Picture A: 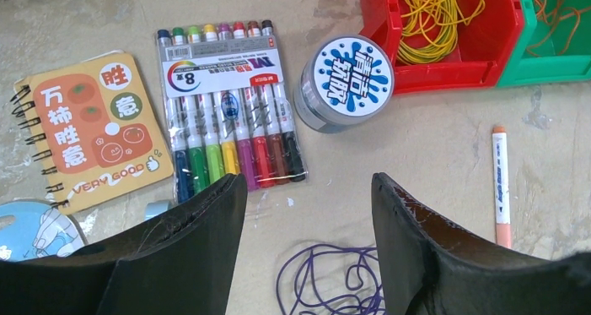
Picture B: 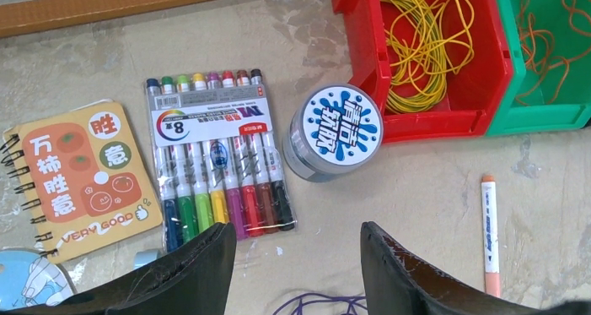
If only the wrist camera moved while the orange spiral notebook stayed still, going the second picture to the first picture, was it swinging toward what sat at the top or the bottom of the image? the bottom
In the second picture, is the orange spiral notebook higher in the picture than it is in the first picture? no
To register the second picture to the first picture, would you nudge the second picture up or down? up
